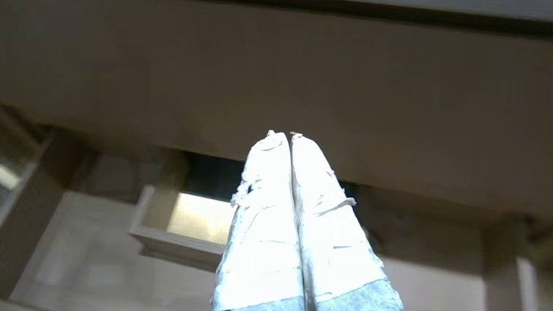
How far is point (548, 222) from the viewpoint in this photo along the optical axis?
57.2cm

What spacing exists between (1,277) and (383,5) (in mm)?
763

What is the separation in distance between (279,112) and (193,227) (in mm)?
394

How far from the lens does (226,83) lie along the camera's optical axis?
415 millimetres

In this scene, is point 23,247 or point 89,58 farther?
point 23,247

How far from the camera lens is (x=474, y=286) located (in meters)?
0.654

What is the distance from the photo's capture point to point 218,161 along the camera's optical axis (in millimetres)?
817

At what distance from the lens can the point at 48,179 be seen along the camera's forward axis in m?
0.689

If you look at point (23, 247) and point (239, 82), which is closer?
point (239, 82)

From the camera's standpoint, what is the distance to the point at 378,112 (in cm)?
40.4

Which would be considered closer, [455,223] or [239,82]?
[239,82]

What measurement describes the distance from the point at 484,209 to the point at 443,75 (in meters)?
0.383

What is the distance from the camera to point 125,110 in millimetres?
515

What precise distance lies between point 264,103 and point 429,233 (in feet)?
1.527

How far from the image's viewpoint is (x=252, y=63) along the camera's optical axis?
14.84 inches

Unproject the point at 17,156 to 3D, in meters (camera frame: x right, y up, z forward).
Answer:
(-0.549, -0.001, 0.711)

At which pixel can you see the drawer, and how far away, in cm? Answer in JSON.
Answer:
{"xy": [88, 252], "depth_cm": 68.2}

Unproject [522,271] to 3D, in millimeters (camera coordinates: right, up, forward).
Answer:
(385, -183, 564)
